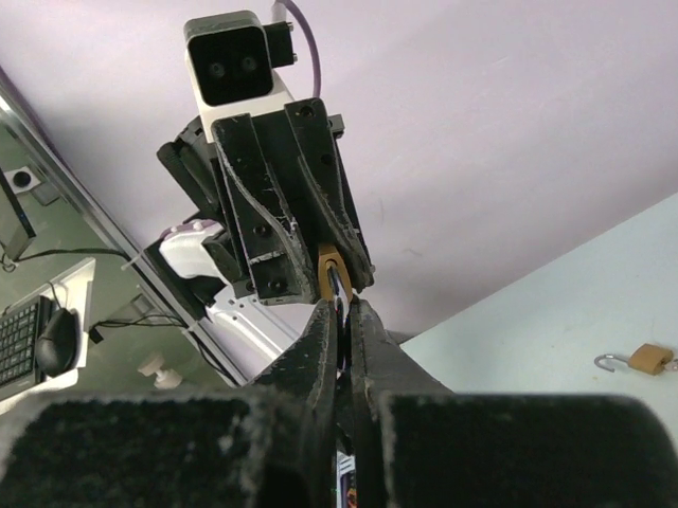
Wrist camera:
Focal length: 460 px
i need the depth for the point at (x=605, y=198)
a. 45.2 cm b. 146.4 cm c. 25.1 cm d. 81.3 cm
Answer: d.
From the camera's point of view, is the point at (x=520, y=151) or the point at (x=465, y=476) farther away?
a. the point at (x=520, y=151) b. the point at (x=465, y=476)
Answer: a.
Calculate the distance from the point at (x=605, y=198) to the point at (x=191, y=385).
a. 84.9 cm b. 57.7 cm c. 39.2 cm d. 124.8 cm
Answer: a.
